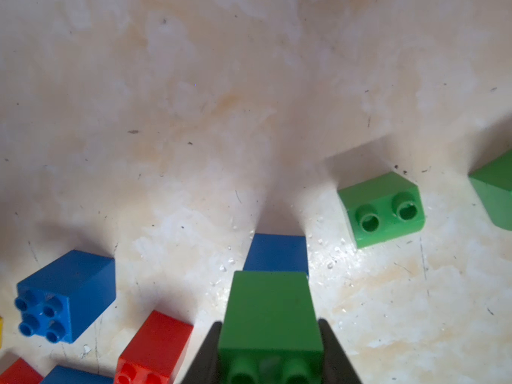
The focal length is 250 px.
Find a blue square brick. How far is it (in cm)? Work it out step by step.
Position in the image: (277, 253)
Edge pixels: (248, 251), (307, 256)
Span in the image = √((307 - 248)² + (256 - 251)²) = 59 px
Real span ≈ 3.2 cm
Distance from the camera = focal length · real span / span in the image = 250 · 3.2 / 59 = 13.6 cm
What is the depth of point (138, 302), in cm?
18.2
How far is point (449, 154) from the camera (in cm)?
13.2
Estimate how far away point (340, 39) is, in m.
0.125
